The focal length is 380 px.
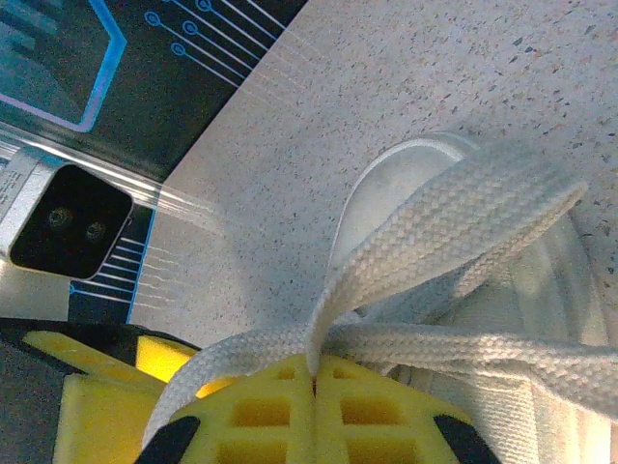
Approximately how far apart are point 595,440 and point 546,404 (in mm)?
20

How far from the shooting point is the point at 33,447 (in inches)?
3.40

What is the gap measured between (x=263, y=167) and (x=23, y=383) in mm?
287

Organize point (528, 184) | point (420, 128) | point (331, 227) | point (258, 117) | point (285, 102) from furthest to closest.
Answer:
point (258, 117) → point (285, 102) → point (331, 227) → point (420, 128) → point (528, 184)

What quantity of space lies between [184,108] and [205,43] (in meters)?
0.12

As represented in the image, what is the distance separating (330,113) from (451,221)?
22.7 cm

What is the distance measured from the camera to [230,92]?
52.9 centimetres

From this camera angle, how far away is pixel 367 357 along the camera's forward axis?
0.09m

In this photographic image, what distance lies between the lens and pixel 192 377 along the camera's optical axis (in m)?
0.09

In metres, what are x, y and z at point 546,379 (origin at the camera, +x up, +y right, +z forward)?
(-0.031, 0.051, 0.080)

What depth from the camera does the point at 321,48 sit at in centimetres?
34.0

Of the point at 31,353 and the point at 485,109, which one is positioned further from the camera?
the point at 485,109

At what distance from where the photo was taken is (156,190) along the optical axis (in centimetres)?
71.8

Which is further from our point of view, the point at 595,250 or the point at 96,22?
the point at 96,22

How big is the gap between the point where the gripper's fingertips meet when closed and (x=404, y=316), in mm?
29

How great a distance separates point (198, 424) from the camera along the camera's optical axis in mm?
62

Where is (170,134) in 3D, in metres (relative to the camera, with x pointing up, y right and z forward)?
(0.163, -0.226, 0.609)

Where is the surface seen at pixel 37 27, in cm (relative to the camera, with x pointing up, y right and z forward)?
(25.5, -33.4, 45.8)

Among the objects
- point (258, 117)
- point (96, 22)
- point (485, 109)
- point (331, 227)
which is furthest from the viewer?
point (96, 22)

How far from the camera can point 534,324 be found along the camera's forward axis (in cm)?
10.1

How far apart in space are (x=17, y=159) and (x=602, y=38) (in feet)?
0.75

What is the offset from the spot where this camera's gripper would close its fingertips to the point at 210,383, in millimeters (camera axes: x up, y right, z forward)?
(-2, -26, 0)

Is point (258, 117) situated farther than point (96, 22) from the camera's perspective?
No

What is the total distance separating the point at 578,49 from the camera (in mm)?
148

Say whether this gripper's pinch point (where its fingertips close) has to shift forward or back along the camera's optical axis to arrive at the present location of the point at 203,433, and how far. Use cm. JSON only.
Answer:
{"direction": "back", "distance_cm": 3.4}

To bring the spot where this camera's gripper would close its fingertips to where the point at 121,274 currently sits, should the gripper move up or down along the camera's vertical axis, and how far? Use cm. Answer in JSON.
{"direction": "down", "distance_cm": 3.2}
